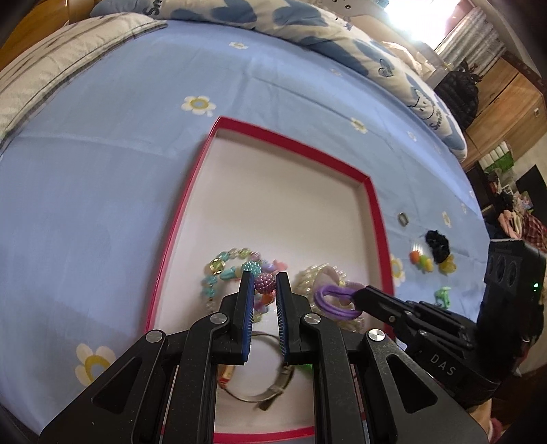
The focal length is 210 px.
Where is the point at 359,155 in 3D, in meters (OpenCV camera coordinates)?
(0.164, -0.119, 0.322)

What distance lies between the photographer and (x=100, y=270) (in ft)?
0.405

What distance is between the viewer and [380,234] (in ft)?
0.733

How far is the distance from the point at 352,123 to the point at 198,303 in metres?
0.423

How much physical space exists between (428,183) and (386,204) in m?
0.275

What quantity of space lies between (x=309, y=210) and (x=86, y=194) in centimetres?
23.0

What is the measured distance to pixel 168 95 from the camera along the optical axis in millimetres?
231

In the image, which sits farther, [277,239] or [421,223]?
[421,223]

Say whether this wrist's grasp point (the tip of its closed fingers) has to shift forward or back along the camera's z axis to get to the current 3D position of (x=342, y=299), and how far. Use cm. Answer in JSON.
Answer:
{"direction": "forward", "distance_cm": 3.1}

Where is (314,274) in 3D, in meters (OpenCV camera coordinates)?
(0.043, 0.043, 0.175)

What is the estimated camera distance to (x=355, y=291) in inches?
6.15

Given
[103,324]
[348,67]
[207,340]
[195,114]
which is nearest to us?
[207,340]

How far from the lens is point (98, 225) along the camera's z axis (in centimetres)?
13.7

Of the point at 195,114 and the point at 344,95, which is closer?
the point at 195,114

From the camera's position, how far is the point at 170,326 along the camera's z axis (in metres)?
0.127

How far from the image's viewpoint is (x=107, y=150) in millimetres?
168

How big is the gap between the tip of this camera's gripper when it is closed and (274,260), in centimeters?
5.4

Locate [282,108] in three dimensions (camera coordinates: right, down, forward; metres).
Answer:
(0.030, -0.186, 0.300)

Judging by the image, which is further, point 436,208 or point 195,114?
point 436,208

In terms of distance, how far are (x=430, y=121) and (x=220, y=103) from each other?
3.333ft

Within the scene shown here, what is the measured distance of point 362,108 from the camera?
439 millimetres

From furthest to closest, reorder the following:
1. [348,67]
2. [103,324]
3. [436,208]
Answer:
[348,67] > [436,208] > [103,324]

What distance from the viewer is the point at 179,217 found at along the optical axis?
15.3 cm

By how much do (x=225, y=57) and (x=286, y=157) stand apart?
0.293 meters

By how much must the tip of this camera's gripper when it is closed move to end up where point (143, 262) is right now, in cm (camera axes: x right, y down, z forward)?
(-9.2, -0.6, 1.1)

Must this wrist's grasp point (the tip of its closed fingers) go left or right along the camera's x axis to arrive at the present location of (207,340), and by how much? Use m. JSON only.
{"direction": "left", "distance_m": 0.020}

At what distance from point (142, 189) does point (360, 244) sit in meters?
0.243
